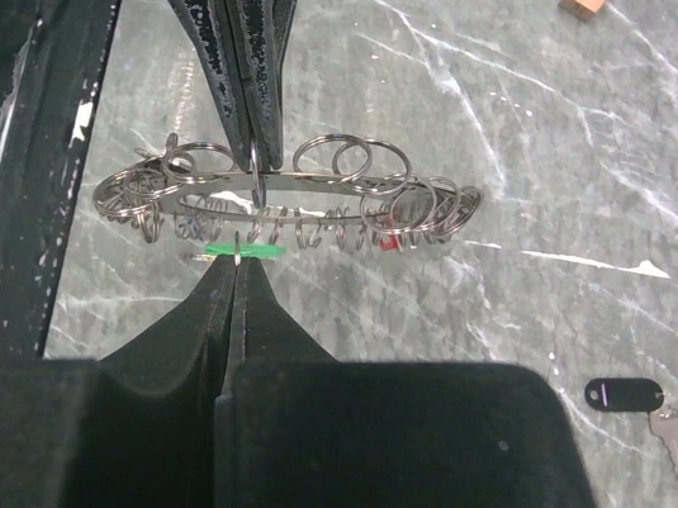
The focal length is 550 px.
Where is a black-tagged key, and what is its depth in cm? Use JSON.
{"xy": [616, 394], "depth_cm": 37.2}
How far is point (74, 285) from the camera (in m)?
0.416
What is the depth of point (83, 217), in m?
0.422
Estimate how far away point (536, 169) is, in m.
0.396
